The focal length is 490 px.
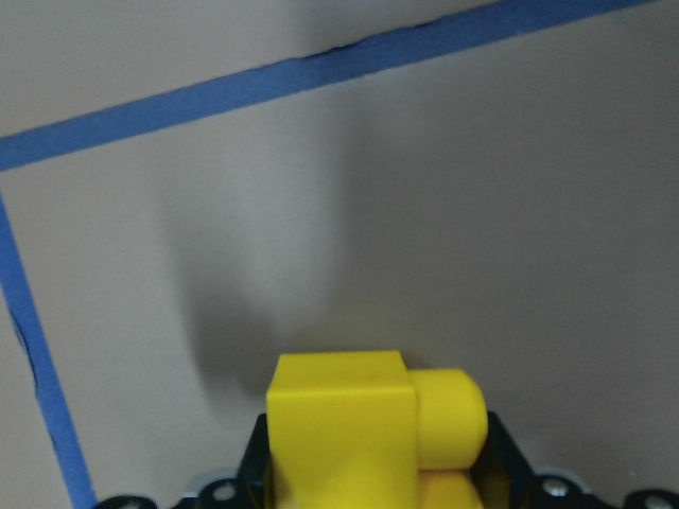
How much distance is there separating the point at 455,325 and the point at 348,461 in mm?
56

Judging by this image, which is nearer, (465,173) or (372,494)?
(372,494)

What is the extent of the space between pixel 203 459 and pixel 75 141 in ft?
0.36

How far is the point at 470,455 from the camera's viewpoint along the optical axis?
4.78 inches

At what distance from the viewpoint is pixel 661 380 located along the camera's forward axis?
148 millimetres

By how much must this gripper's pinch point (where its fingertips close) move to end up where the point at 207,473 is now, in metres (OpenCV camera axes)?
(-0.057, 0.014, 0.001)

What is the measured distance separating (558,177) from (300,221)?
0.08 metres

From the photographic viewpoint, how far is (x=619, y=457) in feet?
0.50

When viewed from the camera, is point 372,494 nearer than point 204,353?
Yes

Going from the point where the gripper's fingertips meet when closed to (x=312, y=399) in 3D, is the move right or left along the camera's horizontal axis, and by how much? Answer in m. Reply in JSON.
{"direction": "left", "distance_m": 0.019}

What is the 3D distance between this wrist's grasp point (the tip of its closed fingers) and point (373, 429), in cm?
4.9

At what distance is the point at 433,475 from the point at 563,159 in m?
0.09

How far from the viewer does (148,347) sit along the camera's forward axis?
161mm

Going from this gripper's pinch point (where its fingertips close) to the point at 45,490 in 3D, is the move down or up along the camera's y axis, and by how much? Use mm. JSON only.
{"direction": "down", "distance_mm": 25}

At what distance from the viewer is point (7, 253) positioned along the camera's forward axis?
16.0 centimetres

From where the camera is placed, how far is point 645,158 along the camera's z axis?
0.14 m

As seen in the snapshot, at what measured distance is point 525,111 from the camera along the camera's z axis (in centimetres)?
13.9

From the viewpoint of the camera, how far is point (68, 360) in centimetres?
16.4

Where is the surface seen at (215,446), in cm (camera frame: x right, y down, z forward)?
(-4.2, 6.4, 16.4)

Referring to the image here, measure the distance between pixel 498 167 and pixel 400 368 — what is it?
0.211 feet

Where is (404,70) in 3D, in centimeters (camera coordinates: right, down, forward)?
(1.8, -5.3, 14.0)

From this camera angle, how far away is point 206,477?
15.9 cm

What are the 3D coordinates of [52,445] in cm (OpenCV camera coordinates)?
(-10.0, 6.6, 17.0)

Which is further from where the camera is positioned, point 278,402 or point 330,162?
point 330,162

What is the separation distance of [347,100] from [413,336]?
0.242ft
